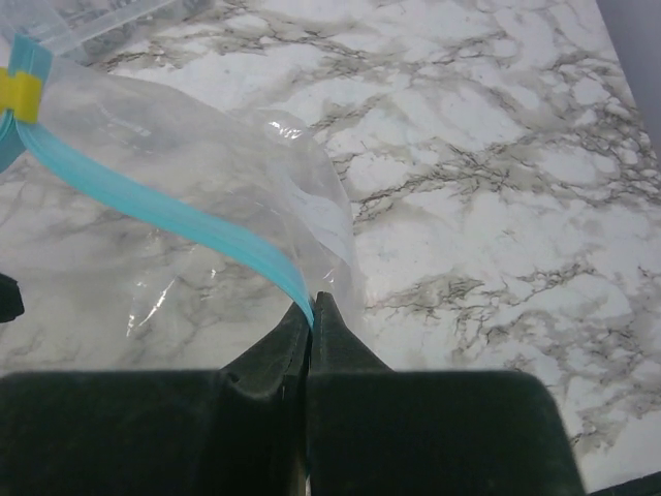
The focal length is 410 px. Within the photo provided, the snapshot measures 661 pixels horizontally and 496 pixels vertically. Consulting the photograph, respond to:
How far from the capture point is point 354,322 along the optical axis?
36.4cm

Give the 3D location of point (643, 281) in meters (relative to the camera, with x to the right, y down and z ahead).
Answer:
(0.353, 0.036, 0.455)

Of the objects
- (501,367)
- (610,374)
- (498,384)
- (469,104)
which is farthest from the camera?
(469,104)

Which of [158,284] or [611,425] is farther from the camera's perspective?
[611,425]

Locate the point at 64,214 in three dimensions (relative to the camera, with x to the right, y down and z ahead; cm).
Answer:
(-22.5, -3.0, 33.5)

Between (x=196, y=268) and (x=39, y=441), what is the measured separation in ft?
1.09

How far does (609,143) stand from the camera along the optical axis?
50.2 cm

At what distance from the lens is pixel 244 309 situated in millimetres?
348

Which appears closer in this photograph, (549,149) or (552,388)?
(552,388)

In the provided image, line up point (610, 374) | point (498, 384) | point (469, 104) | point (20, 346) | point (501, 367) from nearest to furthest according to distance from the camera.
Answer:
point (498, 384) < point (20, 346) < point (501, 367) < point (610, 374) < point (469, 104)

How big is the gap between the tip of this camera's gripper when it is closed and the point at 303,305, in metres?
0.02

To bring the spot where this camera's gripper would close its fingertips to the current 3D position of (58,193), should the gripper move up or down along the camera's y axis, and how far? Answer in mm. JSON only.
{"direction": "up", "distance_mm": 67}

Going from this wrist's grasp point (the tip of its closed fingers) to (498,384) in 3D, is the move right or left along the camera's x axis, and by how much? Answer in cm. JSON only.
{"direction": "right", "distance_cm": 2.0}

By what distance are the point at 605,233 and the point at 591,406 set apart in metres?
0.20

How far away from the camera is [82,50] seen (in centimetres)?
35.5

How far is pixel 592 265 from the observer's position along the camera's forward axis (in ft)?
1.46

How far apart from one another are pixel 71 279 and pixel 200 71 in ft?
0.75

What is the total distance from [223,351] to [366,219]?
17.9 centimetres

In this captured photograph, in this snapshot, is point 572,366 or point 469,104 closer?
point 572,366

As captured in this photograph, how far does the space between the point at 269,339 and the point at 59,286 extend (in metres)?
0.30

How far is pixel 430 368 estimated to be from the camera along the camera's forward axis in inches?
14.62

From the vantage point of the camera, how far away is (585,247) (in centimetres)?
45.0

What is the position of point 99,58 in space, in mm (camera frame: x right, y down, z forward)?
(-220, -181, 378)

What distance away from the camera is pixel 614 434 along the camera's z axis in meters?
0.40

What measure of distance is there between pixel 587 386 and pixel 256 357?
43.1 cm

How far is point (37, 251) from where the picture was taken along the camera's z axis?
0.32 metres

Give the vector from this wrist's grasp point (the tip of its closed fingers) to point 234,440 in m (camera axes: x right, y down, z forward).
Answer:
(-0.005, 0.002, -0.104)
